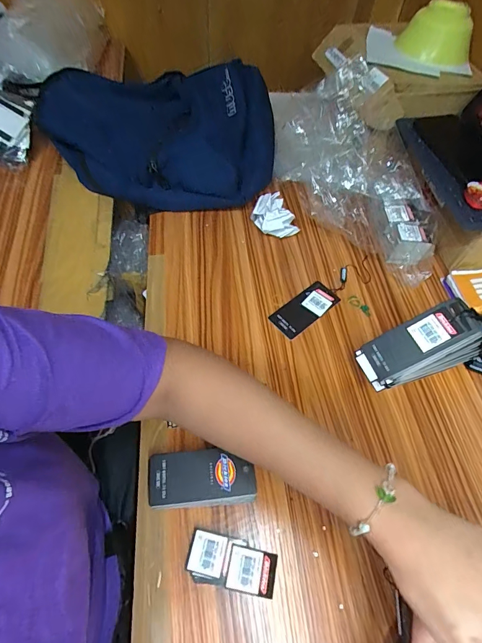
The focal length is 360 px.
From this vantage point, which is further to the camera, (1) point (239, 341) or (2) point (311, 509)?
(1) point (239, 341)

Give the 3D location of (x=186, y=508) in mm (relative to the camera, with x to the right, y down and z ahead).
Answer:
(-58, 200, 387)

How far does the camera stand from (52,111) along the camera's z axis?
72.7 cm

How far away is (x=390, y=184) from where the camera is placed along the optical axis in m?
0.581

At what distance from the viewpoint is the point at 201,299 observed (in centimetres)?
55.4

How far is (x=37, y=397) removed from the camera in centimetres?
22.5

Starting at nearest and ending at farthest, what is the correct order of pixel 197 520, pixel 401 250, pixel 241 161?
pixel 197 520
pixel 401 250
pixel 241 161

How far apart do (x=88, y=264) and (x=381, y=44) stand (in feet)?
2.507

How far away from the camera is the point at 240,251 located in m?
0.593

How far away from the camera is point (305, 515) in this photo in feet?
1.284

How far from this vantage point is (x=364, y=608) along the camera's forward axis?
35.1cm

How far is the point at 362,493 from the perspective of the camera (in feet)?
0.833

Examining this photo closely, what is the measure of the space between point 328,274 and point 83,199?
44.8 centimetres

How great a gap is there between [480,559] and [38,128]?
84.3 cm

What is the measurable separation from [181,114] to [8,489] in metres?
0.729

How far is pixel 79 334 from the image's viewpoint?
0.261 m

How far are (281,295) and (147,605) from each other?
1.324 feet

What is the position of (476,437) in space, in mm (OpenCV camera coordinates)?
(298, 146, 459)

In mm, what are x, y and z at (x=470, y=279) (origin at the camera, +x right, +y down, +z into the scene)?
(362, -66, 571)

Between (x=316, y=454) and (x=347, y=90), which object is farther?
(x=347, y=90)

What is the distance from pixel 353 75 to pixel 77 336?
0.505m

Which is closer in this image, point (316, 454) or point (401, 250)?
point (316, 454)

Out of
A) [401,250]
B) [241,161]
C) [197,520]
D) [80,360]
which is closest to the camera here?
[80,360]
